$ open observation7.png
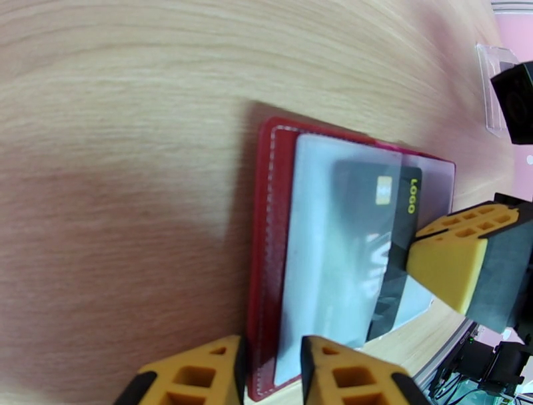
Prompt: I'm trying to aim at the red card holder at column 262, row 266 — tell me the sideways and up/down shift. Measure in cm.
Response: The horizontal and vertical correction to target the red card holder at column 262, row 266 is 0.5 centimeters to the left and 3.1 centimeters up.

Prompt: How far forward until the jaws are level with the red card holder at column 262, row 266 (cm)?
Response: In the pointing direction, the distance still to close between the jaws and the red card holder at column 262, row 266 is 0.7 centimeters.

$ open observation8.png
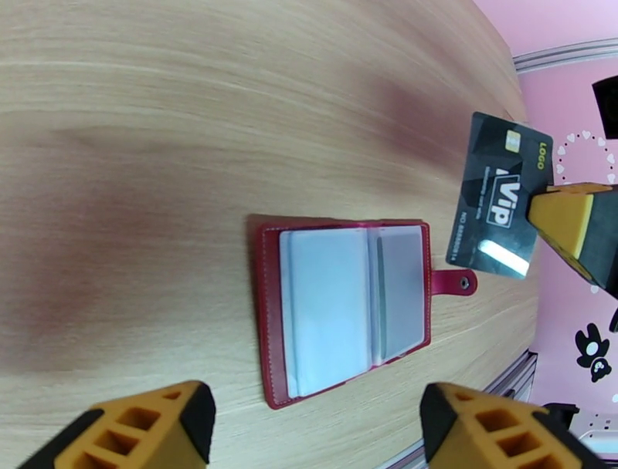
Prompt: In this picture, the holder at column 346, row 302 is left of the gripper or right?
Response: To bring the tool in line with the holder at column 346, row 302, nudge it right.

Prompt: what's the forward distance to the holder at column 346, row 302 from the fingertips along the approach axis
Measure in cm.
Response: The approach-axis offset between the TCP and the holder at column 346, row 302 is 9.7 centimeters.

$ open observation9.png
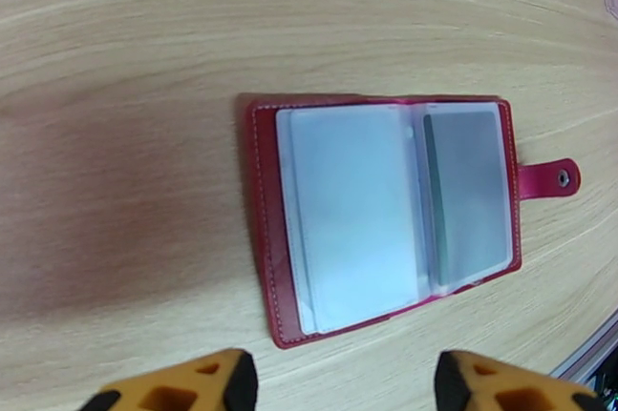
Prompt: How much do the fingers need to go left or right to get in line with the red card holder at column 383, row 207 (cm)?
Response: The TCP must translate sideways to align with the red card holder at column 383, row 207, by 1.8 centimeters to the right.

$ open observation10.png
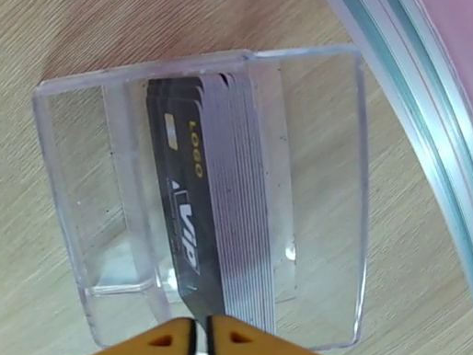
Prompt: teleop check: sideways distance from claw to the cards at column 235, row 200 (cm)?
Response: Seen from the wrist camera, the cards at column 235, row 200 are offset from the fingertips by 0.8 centimeters to the right.

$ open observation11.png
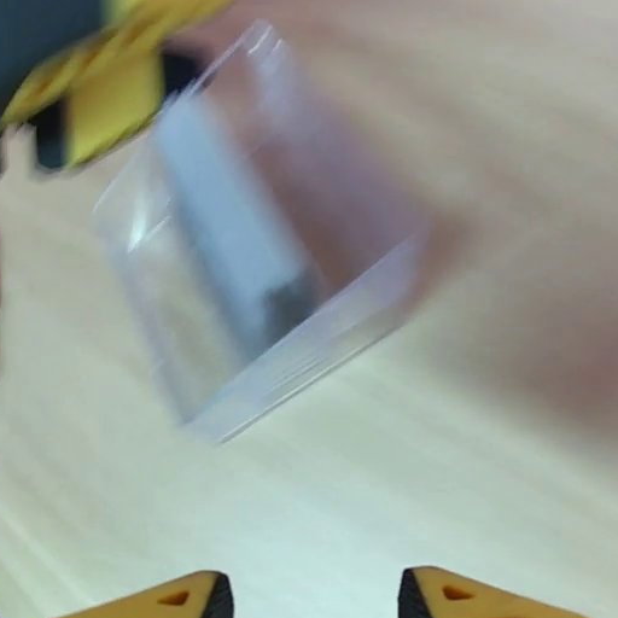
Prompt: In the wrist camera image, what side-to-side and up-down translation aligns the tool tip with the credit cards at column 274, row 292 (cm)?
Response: In its own frame, the gripper should go toward the credit cards at column 274, row 292 by 1.2 centimeters to the left and 3.3 centimeters up.

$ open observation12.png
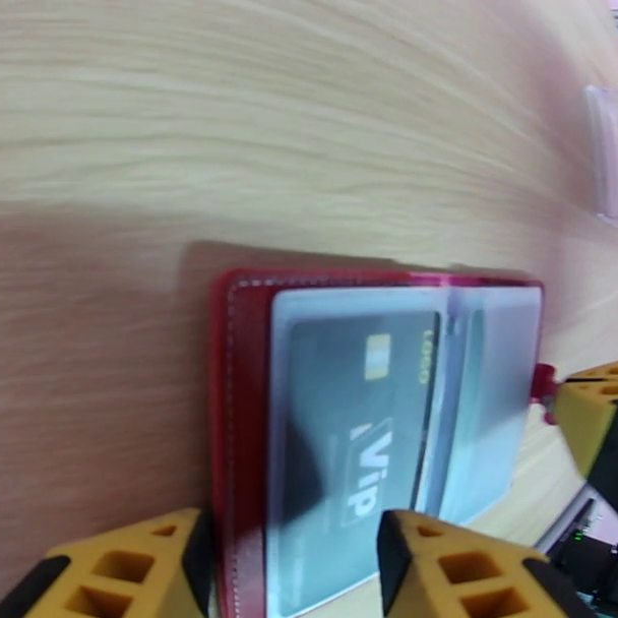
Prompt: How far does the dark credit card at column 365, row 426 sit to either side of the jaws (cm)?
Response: The side offset from the fingertips to the dark credit card at column 365, row 426 works out to 1.7 centimeters to the right.

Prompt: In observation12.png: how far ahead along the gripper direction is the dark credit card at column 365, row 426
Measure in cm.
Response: Depth-wise, along the approach, the dark credit card at column 365, row 426 lies in front of the fingers by 2.3 centimeters.

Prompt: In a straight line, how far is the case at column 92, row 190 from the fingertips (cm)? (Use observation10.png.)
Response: The gap between the jaw tips and the case at column 92, row 190 is about 9.9 centimeters.

